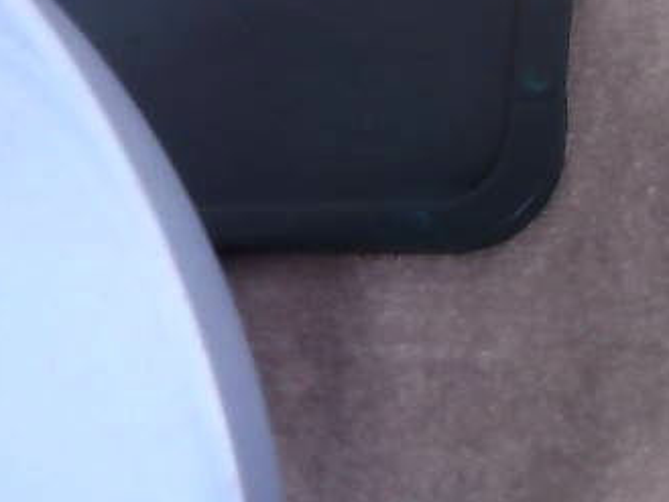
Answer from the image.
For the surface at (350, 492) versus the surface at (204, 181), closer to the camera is the surface at (350, 492).
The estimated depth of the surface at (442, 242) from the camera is 0.226 m.
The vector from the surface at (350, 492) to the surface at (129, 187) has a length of 0.151 m.
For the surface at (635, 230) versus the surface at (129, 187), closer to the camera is the surface at (129, 187).
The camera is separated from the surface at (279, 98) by 0.257 m.
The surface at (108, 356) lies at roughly 0.134 m from the camera.
